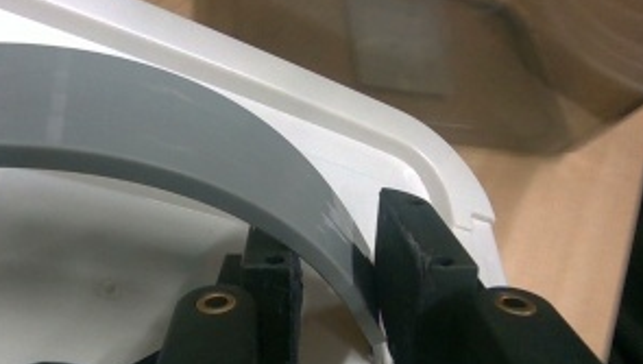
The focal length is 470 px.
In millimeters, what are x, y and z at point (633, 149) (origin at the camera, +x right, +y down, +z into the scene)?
(166, -17, 263)

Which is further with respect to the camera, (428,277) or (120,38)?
(120,38)

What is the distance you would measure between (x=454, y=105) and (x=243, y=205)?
16.7 cm

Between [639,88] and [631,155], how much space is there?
0.221 ft

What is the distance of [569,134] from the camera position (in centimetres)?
23.0

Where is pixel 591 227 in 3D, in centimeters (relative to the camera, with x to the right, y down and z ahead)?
(12.6, 2.2, 22.6)

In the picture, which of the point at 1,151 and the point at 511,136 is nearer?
the point at 1,151

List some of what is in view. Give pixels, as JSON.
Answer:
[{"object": "tub", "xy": [443, 51]}, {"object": "handle", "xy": [103, 116]}]

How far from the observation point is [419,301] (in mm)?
77

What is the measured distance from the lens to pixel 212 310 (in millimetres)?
68

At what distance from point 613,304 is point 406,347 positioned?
0.555 ft

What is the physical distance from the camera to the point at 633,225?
0.235 metres

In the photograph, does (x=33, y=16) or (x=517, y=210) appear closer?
(x=33, y=16)

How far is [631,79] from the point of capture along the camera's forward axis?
0.203 m

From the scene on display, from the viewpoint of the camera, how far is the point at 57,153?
2.40 inches

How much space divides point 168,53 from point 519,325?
5.71 inches

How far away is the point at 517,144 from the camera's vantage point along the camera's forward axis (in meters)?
0.237

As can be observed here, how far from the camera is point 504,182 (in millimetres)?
227
